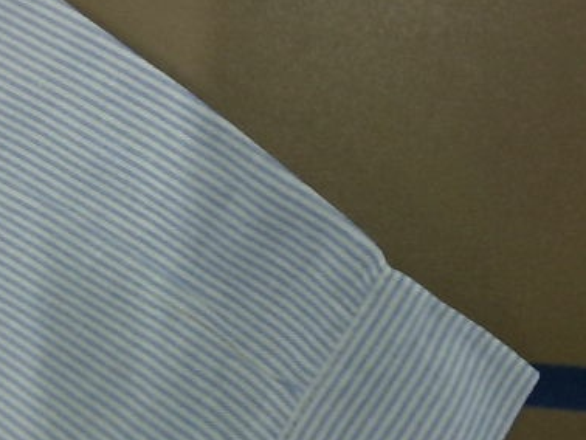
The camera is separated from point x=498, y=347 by 16.5 cm.
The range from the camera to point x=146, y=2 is 18.1 cm.
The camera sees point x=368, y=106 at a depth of 17.5 cm.
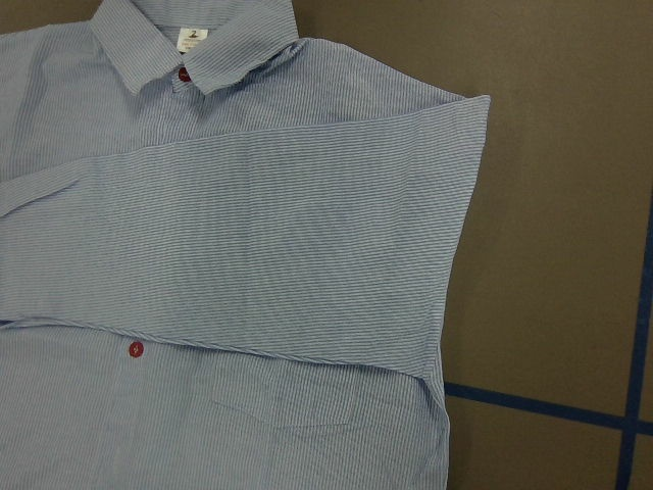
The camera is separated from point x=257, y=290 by 37.7 cm.
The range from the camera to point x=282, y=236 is 38.2 cm.
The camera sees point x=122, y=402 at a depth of 38.0 cm.
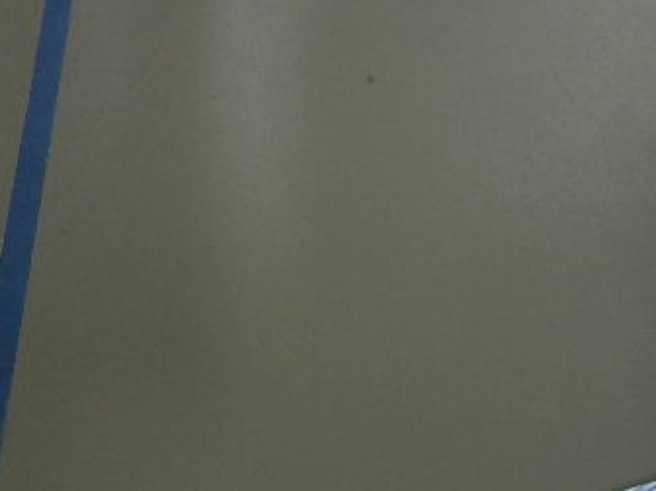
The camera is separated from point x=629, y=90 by 37.2 cm.
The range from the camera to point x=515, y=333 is 32.9 cm.
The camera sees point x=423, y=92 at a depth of 36.3 cm.
